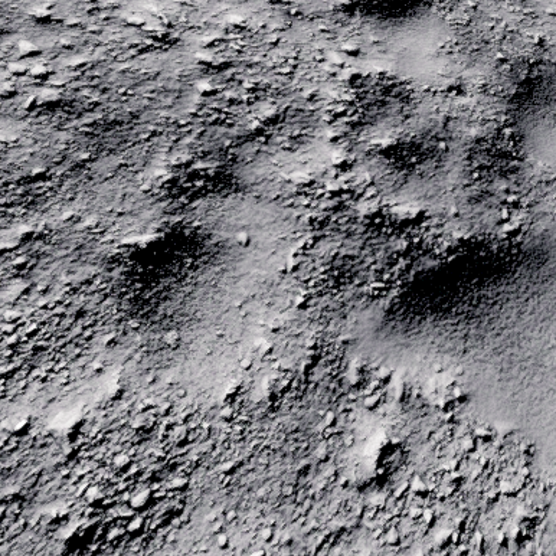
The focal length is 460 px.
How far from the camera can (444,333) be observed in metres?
1.99

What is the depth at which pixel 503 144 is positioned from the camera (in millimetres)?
2596

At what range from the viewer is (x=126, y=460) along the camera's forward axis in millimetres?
1551

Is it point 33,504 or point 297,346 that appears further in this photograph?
point 297,346

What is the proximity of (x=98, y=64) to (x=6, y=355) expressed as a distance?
4.34 feet

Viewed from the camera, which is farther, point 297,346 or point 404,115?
point 404,115

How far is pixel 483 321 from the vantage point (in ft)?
6.77

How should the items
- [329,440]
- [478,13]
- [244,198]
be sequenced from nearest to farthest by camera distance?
[329,440] → [244,198] → [478,13]

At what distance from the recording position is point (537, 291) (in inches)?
87.1

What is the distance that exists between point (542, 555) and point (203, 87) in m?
2.45

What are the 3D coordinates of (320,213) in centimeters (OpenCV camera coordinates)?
(20, -30, 209)

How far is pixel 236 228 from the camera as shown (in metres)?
1.96

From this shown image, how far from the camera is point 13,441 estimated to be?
4.97 feet

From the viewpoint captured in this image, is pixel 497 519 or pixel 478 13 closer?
pixel 497 519

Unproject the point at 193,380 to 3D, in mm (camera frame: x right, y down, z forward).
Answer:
(-282, 355, 1687)

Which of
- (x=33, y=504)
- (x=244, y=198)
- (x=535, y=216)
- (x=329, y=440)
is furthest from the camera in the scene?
(x=535, y=216)

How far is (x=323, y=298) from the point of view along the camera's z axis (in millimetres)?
1923

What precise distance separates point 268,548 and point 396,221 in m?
1.44

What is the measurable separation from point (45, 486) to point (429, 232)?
5.90 ft

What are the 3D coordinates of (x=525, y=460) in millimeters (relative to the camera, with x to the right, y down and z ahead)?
(1030, 753, 1840)

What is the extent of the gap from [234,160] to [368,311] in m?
0.90

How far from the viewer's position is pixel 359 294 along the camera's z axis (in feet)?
6.47

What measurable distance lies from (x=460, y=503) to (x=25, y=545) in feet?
4.66
